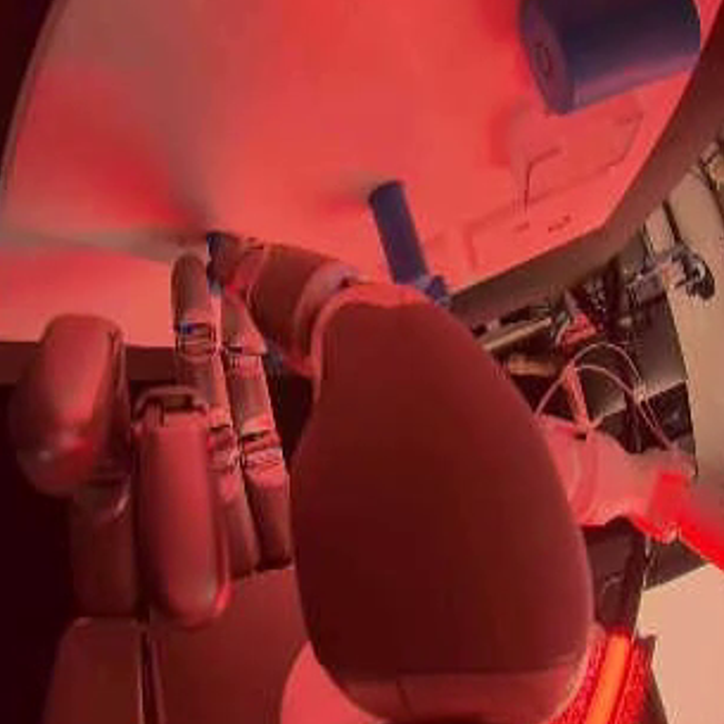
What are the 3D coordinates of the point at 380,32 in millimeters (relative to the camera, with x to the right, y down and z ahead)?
(9, -79, 78)

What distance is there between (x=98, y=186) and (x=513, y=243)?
0.291 metres

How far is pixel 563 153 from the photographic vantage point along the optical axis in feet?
0.421

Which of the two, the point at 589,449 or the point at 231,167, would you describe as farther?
the point at 589,449

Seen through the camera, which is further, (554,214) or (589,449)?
(589,449)

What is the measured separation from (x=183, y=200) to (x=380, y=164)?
0.084 metres

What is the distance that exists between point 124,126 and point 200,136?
0.025 m

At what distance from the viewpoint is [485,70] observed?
0.098 meters

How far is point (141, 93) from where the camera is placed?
0.062 meters

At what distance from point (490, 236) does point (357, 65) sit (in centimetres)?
17.9

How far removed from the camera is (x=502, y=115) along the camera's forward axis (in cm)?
12.2

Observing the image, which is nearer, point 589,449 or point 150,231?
point 150,231

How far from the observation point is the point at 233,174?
10.5 centimetres

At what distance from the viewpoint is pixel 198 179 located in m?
0.098

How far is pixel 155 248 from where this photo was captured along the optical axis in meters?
0.116

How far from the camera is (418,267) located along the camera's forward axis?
126mm

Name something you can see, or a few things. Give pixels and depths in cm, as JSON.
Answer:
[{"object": "peg", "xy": [395, 238], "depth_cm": 12.9}]

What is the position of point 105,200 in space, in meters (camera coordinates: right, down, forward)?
(-0.087, -0.047, 0.082)
